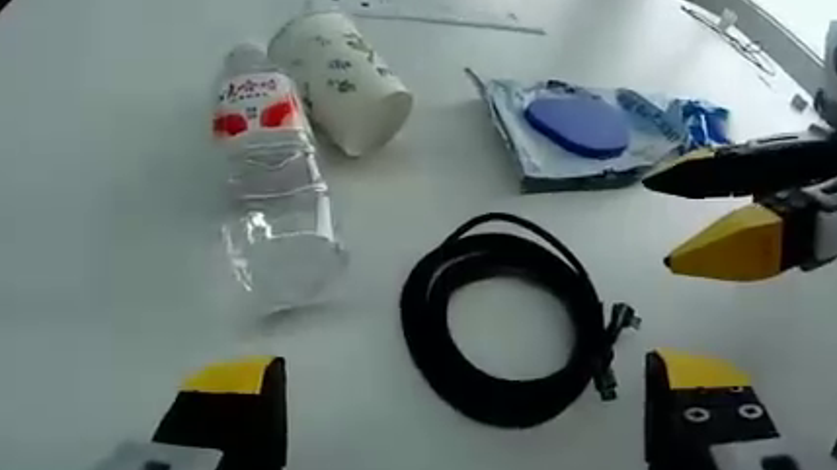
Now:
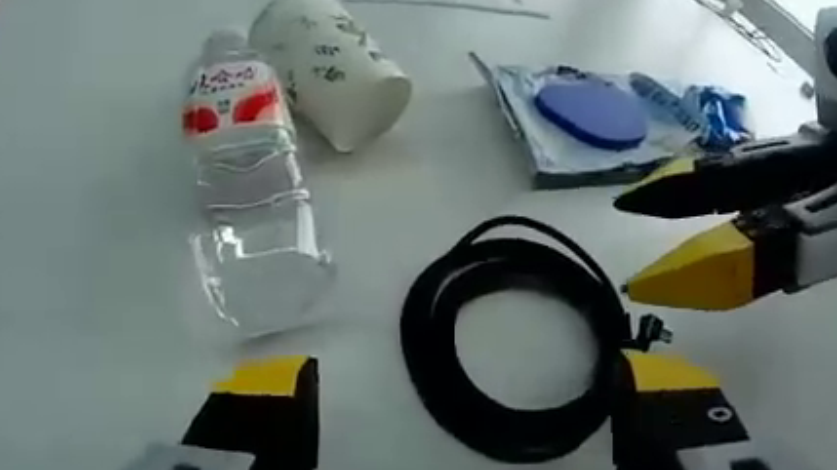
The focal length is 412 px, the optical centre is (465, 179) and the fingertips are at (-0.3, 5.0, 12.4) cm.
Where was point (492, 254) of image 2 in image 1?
[481, 247]
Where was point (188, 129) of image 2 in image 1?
[218, 132]
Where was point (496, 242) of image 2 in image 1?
[485, 236]
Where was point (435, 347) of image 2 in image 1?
[430, 327]
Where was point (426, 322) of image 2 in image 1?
[422, 305]
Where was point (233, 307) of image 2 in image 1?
[259, 283]
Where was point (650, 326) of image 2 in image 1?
[622, 314]
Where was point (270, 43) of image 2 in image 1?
[289, 59]
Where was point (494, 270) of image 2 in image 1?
[483, 261]
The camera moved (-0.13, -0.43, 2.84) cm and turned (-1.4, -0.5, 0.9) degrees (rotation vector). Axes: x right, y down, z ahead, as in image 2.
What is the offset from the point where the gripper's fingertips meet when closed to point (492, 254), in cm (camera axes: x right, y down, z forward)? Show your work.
Match in image 1: (481, 247)
Lens distortion: small
Corrected for the turn = (481, 247) rotated by (1.4, 0.5, -0.9) degrees = (486, 236)
Disparity in y = 236 - 254 = -18 px
Pixels from centre = 236 - 179 = 57 px
Depth = (focal length × move down - pixels from centre × move ahead) / disparity = (412 × (-0.43) - 57 × 2.84) / (-18) = (-177.16 - 161.88) / (-18) = -339.04 / (-18) = 18.8 cm
Right of the camera = (x - centre x) × depth / focal length = (492 - 465) × 18.8 / 412 = 1.2 cm
Down from the camera = (y - centre y) × depth / focal length = (254 - 179) × 18.8 / 412 = 3.4 cm
From the fingertips = (right, down, depth) - fingertips = (1.2, 3.4, 18.8) - (-0.3, 5.0, 12.4) = (1.5, -1.6, 6.4) cm
Between the fingers? no
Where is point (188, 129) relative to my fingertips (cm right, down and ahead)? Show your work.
Match in image 1: (218, 132)
Lens distortion: too large to triangulate
Estimated depth ≈ 14.0 cm
Right of the camera ≈ -11.3 cm
Down from the camera ≈ -2.0 cm
From the fingertips = (right, down, depth) - fingertips = (-11.3, -2.0, 14.0) - (-0.3, 5.0, 12.4) = (-11.0, -7.0, 1.6) cm
Between the fingers? no
